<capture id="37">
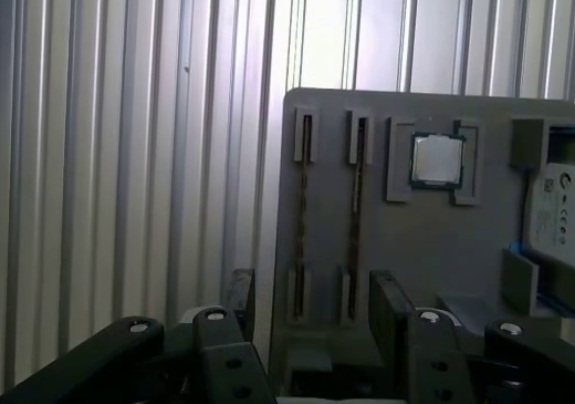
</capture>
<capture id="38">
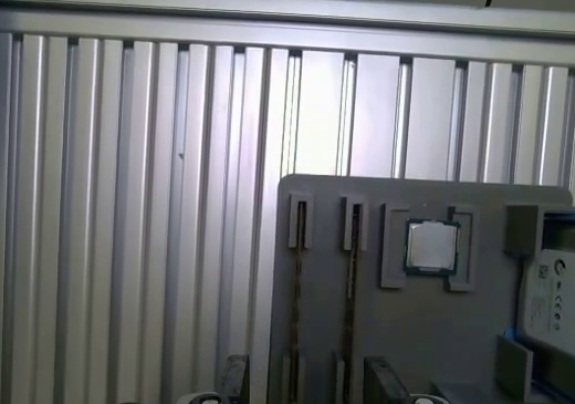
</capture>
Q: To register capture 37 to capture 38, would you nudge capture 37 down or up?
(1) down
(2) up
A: (1) down
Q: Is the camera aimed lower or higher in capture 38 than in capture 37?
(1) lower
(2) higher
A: (2) higher
